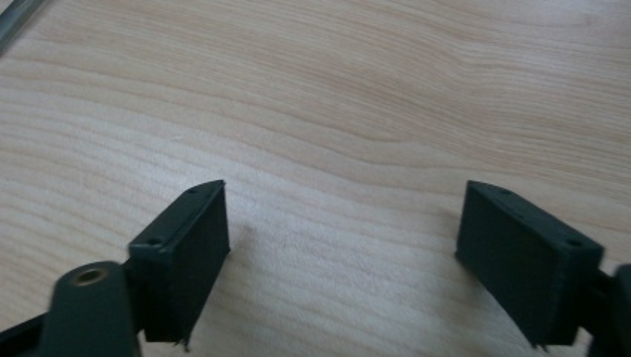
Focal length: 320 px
Give the depth of point <404, 220> relative to the camera. Measure in centimetres. Number only. 11.0
Give the depth of point <499, 192> relative to the camera. Measure in centimetres. Number only. 8.1
Give the depth of point <137, 174> relative to the camera. Measure in centimetres. Number only. 12.2
Give the depth of point <377, 145> relative to the camera. Measure in centimetres. Number only. 12.3
